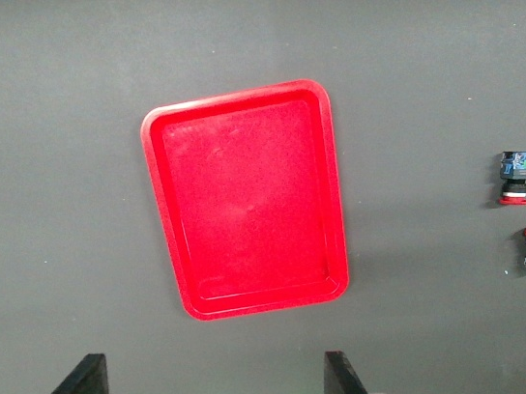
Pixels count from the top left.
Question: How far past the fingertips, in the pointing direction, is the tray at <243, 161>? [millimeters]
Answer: 407 mm

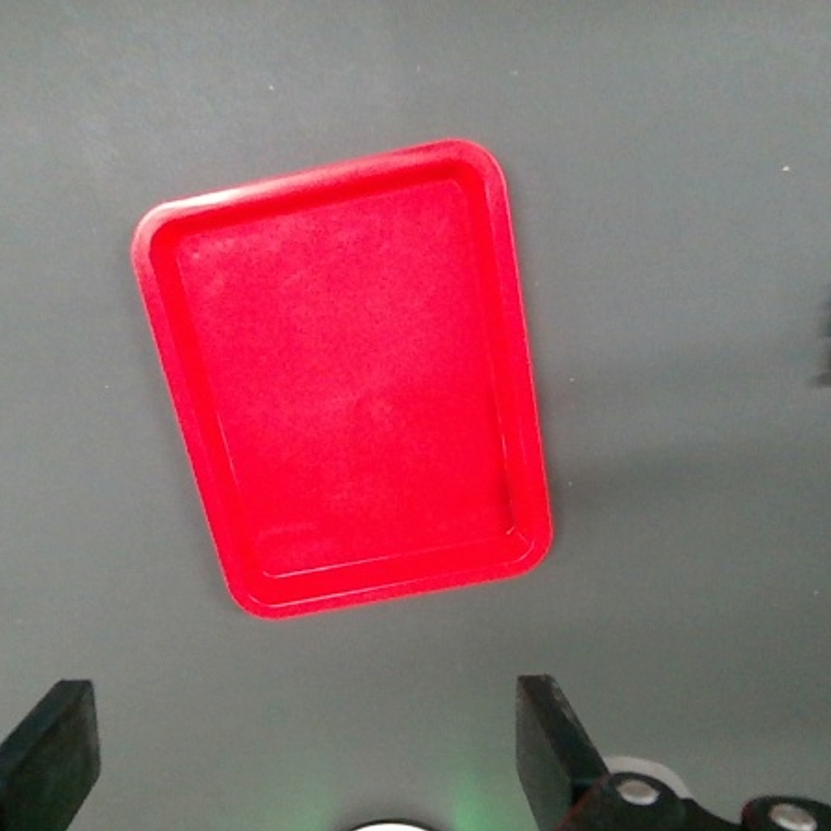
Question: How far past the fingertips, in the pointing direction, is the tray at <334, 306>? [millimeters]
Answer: 390 mm

